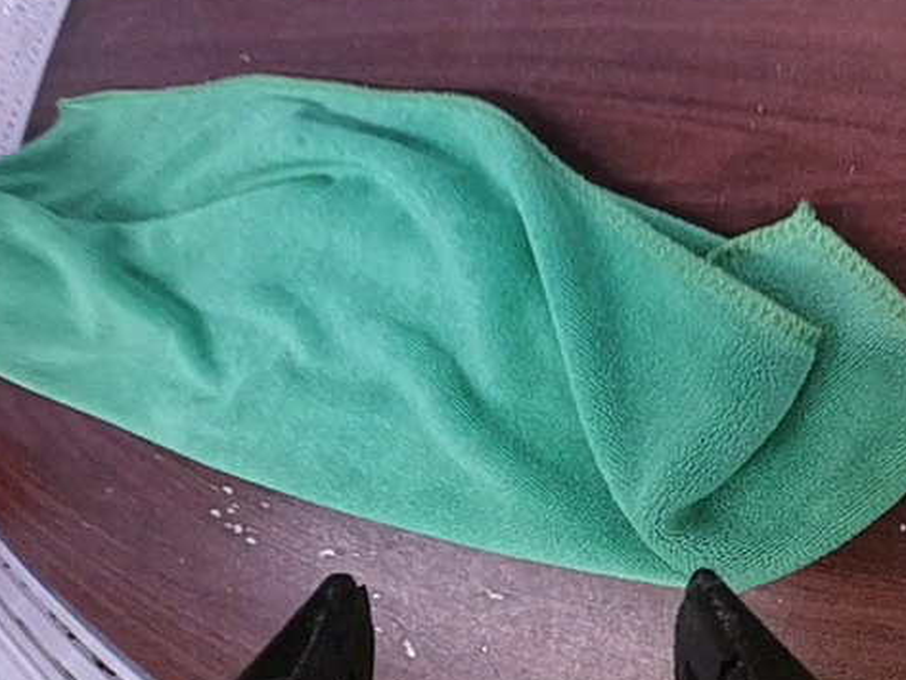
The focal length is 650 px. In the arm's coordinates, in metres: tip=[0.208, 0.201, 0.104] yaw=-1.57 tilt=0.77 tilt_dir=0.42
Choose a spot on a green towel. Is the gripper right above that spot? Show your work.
Green towel: at (349, 295)
Spot straight below the gripper: (634, 530)
Offset right in the picture ≈ -0.100 m
Offset up in the picture ≈ 0.079 m
Picture right, in the arm's axes = (cos(yaw), sin(yaw)) = (cos(-1.57), sin(-1.57)) = (0.001, -1.000)
Picture up, in the arm's axes = (-sin(yaw), cos(yaw)) = (1.000, 0.001)
Move = offset right × picture right + offset up × picture up = -0.100 × (0.001, -1.000) + 0.079 × (1.000, 0.001) = (0.079, 0.100) m
New position = tip + move = (0.208, 0.201) + (0.079, 0.100) = (0.287, 0.301) m
Length of the move = √(0.079² + 0.100²) = 0.127 m
Lined up (within 0.02 m)? 0.127 ≥ 0.02, so no
